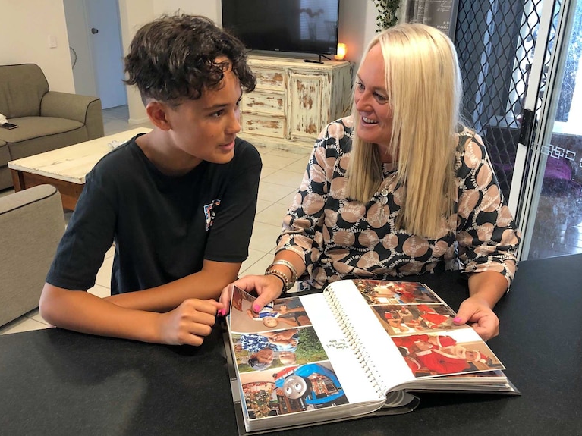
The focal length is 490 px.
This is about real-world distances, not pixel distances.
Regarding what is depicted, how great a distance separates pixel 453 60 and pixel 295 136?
3750 mm

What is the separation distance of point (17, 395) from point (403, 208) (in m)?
0.82

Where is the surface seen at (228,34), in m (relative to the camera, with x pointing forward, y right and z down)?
(0.98, -0.12, -0.37)

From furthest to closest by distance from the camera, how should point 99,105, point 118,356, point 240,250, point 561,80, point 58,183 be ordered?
point 99,105
point 58,183
point 561,80
point 240,250
point 118,356

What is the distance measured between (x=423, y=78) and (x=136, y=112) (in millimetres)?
5108

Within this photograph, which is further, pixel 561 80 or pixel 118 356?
pixel 561 80

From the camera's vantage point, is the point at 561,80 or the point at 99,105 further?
the point at 99,105

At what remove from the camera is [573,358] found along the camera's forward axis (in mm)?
783

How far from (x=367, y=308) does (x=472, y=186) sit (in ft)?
1.43

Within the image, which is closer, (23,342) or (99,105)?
(23,342)

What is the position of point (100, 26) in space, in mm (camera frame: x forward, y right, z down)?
(5925, -2286, -2296)

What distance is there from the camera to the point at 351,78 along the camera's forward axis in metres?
4.74

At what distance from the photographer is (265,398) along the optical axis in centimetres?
65

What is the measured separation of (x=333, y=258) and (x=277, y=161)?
3312mm

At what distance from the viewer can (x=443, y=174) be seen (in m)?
1.07

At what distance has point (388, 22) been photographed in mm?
4037

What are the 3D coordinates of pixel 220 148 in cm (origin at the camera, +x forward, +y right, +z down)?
(92, -13, -13)

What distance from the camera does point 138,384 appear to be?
2.29 feet

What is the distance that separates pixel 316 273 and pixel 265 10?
13.6ft

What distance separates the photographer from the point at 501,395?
0.70 meters

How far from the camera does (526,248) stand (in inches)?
86.1

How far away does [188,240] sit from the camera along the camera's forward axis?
105 centimetres

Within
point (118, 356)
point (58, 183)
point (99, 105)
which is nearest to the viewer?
point (118, 356)
